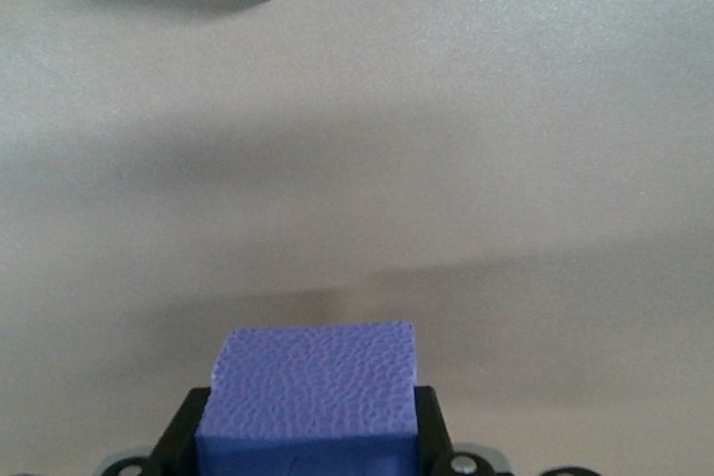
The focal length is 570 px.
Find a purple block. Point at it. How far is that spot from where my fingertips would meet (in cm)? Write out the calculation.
Where the fingertips would meet: at (312, 410), depth ≈ 16.4 cm
Purple block: at (309, 428), depth ≈ 12.5 cm
Ahead = object depth − fingertip depth = 12.5 − 16.4 = -3.9 cm
Right of the fingertips ≈ 0.2 cm
Down from the fingertips ≈ -1.0 cm
Distance = √(ahead² + right² + down²) = √((-3.9)² + 0.2² + (-1.0)²) = 4.0 cm
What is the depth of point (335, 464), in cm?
12.4
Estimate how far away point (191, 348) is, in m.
0.261
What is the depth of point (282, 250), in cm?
24.5
